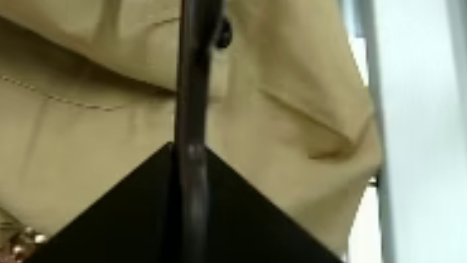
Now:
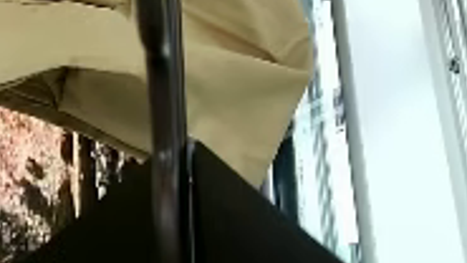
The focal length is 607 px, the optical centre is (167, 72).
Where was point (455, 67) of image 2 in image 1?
out of view
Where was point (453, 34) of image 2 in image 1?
out of view
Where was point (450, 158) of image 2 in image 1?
out of view
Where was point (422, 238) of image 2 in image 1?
out of view
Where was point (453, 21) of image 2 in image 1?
out of view
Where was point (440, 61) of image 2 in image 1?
out of view
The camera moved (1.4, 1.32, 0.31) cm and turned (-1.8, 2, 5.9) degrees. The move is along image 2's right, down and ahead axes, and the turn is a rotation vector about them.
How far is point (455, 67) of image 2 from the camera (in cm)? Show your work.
Match in image 1: out of view, so can't triangulate
Depth by eye ≈ 41.8 cm
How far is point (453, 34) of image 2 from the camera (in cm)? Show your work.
Match in image 1: out of view, so can't triangulate
Depth by eye ≈ 42.6 cm
